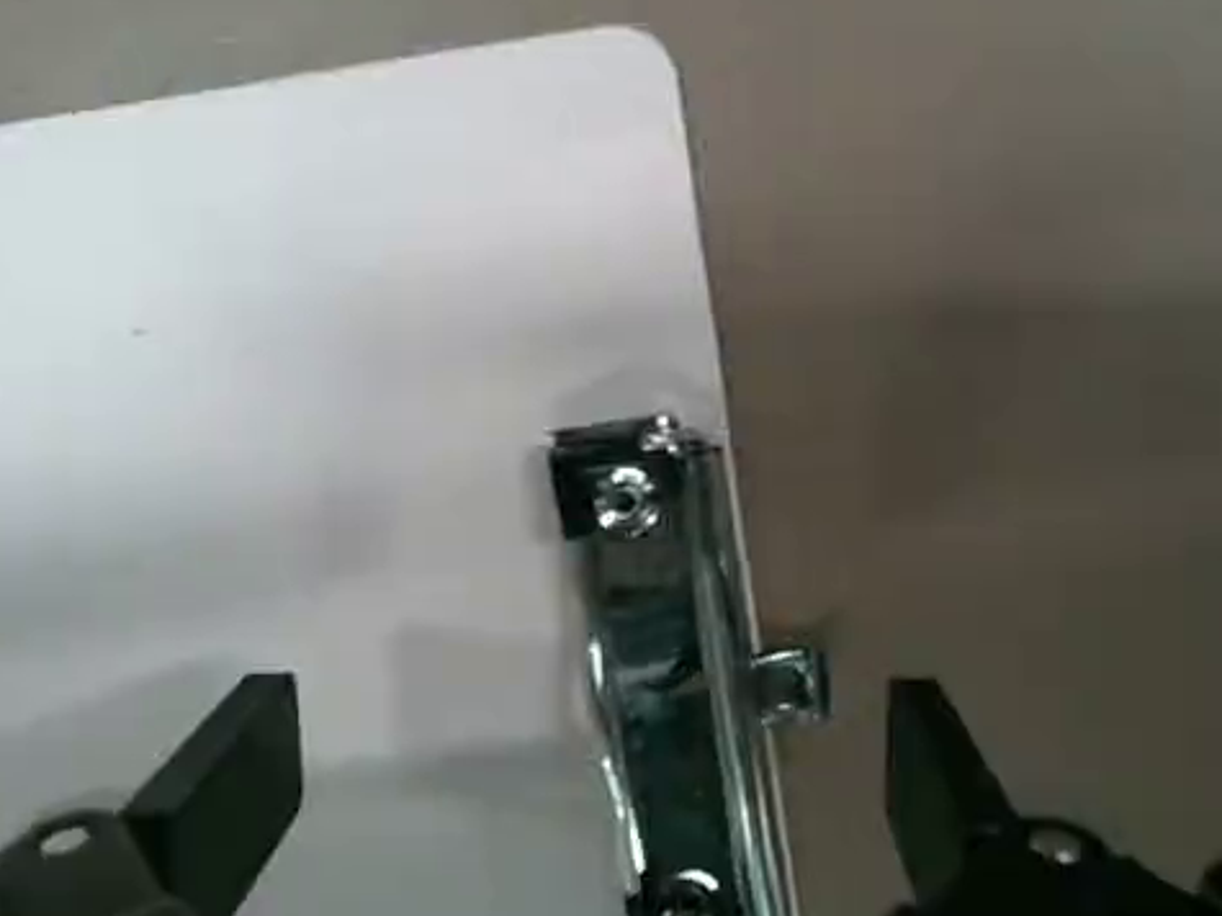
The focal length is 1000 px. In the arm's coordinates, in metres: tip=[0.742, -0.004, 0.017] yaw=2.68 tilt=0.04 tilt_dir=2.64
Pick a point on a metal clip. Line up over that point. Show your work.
Metal clip: pixel (685, 688)
Where the gripper would land: (601, 669)
Error right in the image ~ 0.014 m
Error up in the image ~ -0.003 m
Image right, in the arm's axes = (cos(yaw), sin(yaw)) = (cos(2.68), sin(2.68)) = (-0.895, 0.445)
Image up, in the arm's axes = (-sin(yaw), cos(yaw)) = (-0.445, -0.895)
Move = error right * image right + error up * image up = 0.014 * (-0.895, 0.445) + (-0.003) * (-0.445, -0.895) = (-0.011, 0.009) m
Target = tip + move = (0.742, -0.004) + (-0.011, 0.009) = (0.731, 0.005) m
Length of the move = sqrt((-0.011)**2 + 0.009**2) = 0.014 m
Already lined up (within 0.02 m)? 0.014 < 0.02, so yes
